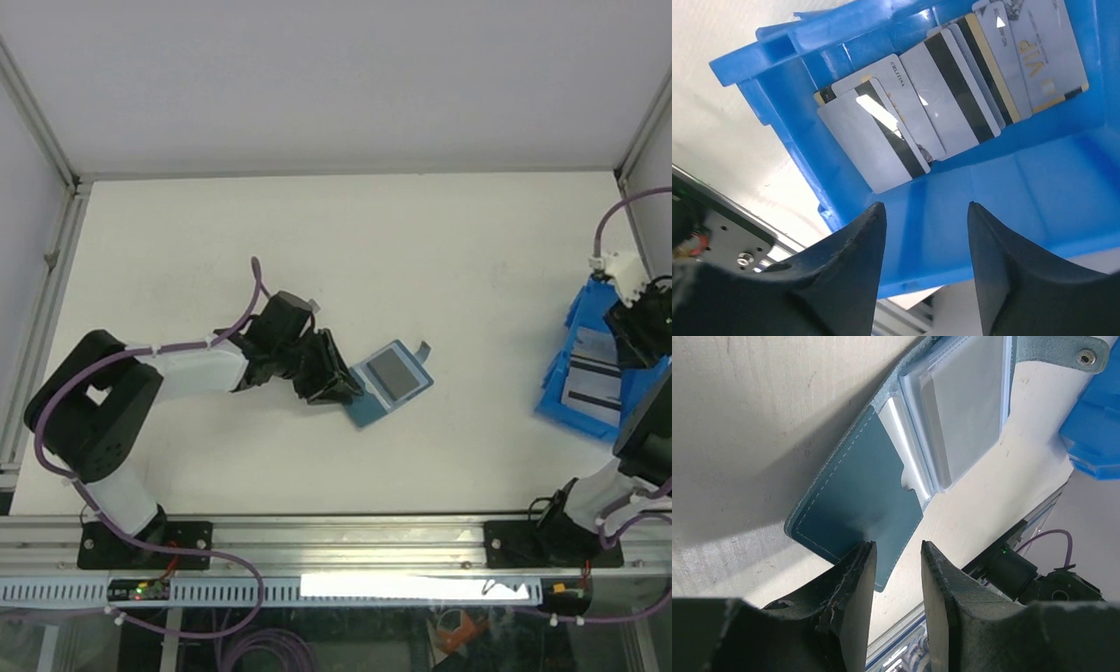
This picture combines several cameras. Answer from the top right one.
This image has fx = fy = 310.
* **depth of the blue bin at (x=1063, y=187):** 19.6 cm
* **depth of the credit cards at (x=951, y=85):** 22.6 cm
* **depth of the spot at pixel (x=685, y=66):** 26.1 cm
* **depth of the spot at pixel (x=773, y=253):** 35.2 cm
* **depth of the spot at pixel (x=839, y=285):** 7.1 cm
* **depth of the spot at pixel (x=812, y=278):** 6.3 cm
